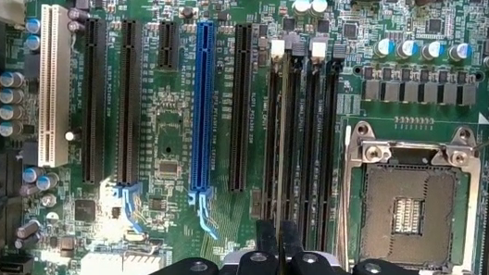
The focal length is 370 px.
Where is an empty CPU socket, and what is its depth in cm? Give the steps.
Location: (409, 212)
Opposite edges: (364, 212), (451, 218)
Apparent span = √((451 - 364)² + (218 - 212)²) = 87 px
Actual span ≈ 4.9 cm
Distance from the camera = focal length · actual span / apparent span = 370 · 4.9 / 87 = 20.8 cm
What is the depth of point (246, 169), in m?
0.20
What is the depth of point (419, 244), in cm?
20.1
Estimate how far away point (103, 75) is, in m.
0.20
